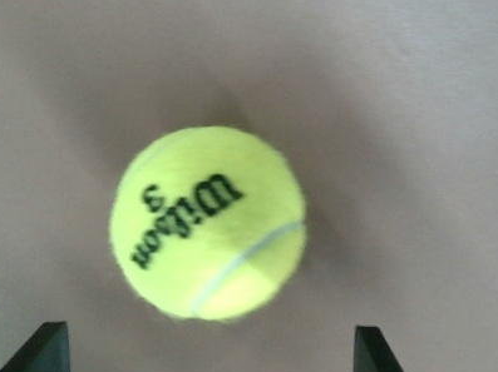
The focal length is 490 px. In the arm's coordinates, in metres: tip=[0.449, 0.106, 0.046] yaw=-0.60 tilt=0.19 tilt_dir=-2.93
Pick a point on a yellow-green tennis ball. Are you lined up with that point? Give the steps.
Yellow-green tennis ball: at (207, 231)
Where the gripper would land: (237, 266)
Error right in the picture: about 0.001 m
Error up in the picture: about 0.043 m
Picture right, in the arm's axes = (cos(yaw), sin(yaw)) = (cos(-0.60), sin(-0.60)) = (0.825, -0.565)
Picture up, in the arm's axes = (-sin(yaw), cos(yaw)) = (0.565, 0.825)
Move = error right * picture right + error up * picture up = 0.001 * (0.825, -0.565) + 0.043 * (0.565, 0.825) = (0.025, 0.035) m
New position = tip + move = (0.449, 0.106) + (0.025, 0.035) = (0.474, 0.141) m
Distance to move = sqrt(0.025^2 + 0.035^2) = 0.043 m
Lined up (within 0.02 m)? 0.043 >= 0.02, so no
